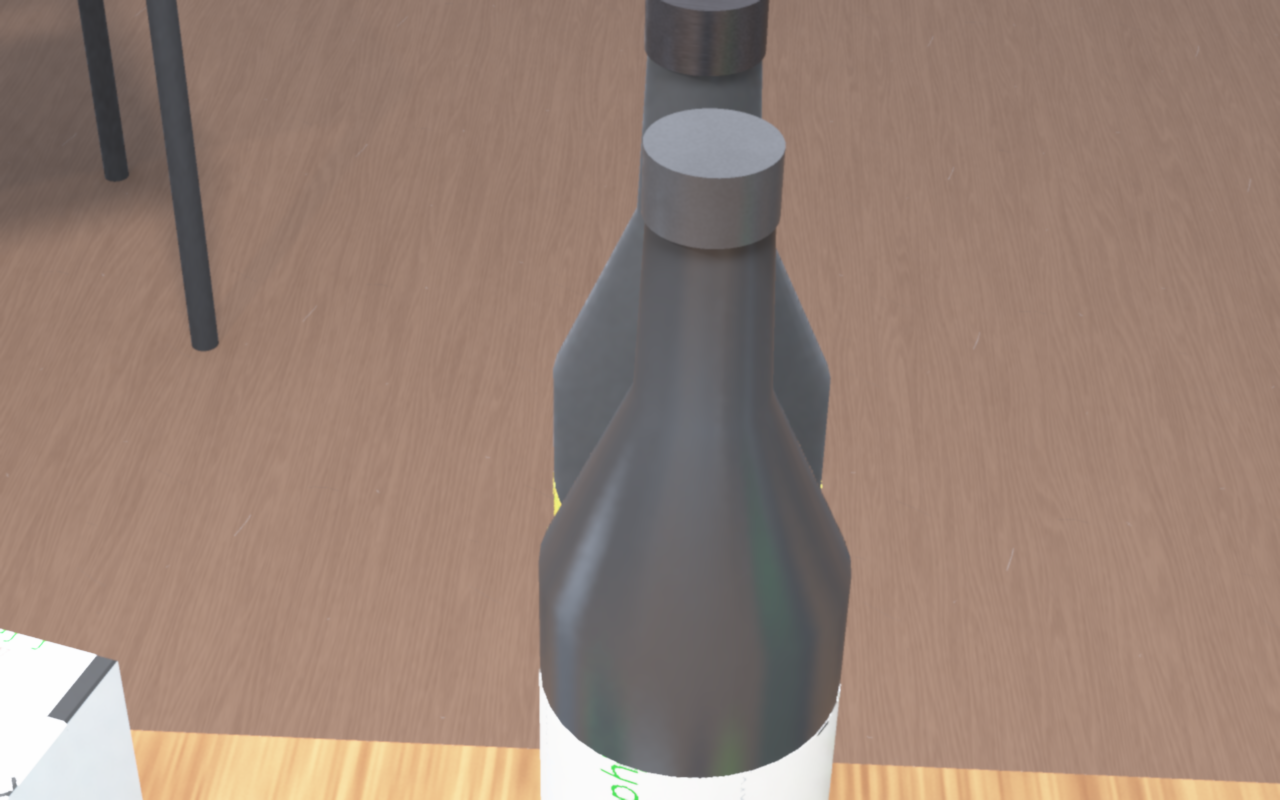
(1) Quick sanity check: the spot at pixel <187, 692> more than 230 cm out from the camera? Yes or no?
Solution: no
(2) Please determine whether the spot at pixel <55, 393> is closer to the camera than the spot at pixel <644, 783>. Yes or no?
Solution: no
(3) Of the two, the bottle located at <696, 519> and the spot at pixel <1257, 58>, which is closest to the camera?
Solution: the bottle located at <696, 519>
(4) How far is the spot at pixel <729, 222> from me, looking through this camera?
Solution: 42.6 cm
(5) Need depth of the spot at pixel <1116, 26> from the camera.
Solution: 278.8 cm
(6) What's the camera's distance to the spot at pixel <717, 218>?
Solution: 42.5 cm
